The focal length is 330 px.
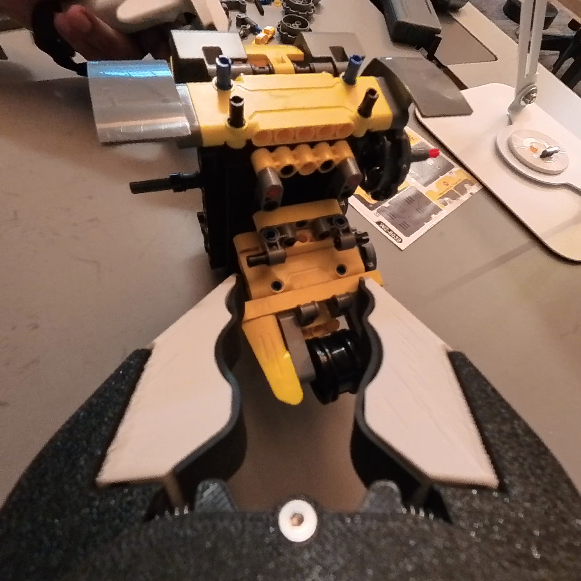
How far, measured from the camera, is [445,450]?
0.063m

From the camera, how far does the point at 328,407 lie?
0.187 metres

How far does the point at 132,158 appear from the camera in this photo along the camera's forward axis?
0.876 ft

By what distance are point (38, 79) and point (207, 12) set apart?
192mm

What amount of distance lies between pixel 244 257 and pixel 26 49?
0.337m

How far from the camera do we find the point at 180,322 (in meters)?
0.105

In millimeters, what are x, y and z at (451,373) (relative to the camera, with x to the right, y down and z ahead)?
(42, 22, 82)

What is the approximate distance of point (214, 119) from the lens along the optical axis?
0.111 m

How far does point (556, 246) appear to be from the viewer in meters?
0.274

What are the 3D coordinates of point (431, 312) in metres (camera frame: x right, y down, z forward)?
(0.101, 0.017, 0.230)

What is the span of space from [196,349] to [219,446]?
3.3cm

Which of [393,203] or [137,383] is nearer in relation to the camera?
[137,383]

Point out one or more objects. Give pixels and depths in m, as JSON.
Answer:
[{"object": "sticker sheet", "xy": [423, 193], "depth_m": 0.291}, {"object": "grey table", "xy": [39, 299], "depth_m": 0.200}, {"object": "yellow-and-black brick-built vehicle model", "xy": [290, 116], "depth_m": 0.118}]

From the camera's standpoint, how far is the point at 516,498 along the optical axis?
0.055 meters

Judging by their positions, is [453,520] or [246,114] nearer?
[453,520]

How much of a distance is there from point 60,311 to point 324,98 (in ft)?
0.601

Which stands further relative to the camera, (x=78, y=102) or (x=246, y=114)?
(x=78, y=102)

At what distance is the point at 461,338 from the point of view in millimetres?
221
